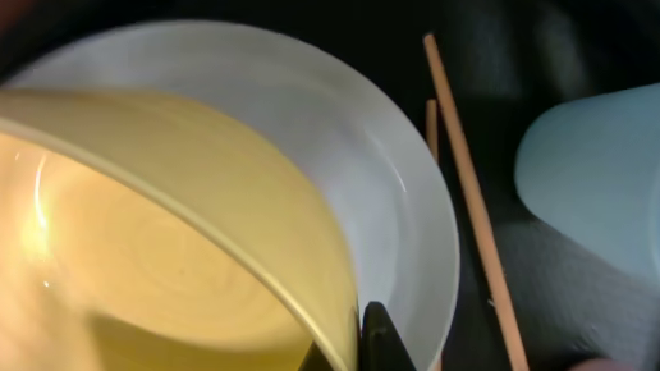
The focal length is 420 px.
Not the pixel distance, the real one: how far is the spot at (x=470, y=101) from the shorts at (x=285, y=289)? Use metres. No shorts visible.
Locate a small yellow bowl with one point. (x=143, y=241)
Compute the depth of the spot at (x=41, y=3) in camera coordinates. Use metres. Around 0.135 m.
